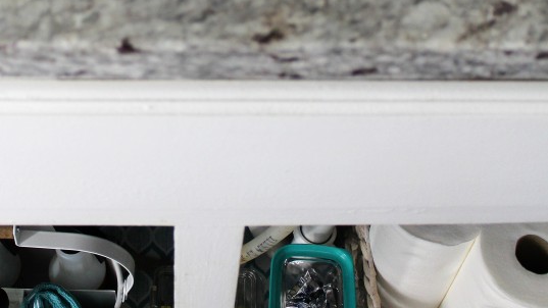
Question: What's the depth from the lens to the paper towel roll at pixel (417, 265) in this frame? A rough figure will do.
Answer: Maybe 1379 mm.

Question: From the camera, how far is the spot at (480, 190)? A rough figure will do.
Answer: Its depth is about 1050 mm.

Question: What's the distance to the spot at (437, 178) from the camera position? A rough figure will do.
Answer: That's 1038 mm.

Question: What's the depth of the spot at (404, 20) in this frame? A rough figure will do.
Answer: Depth: 940 mm.

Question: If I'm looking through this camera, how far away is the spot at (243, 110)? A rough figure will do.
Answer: Around 973 mm.

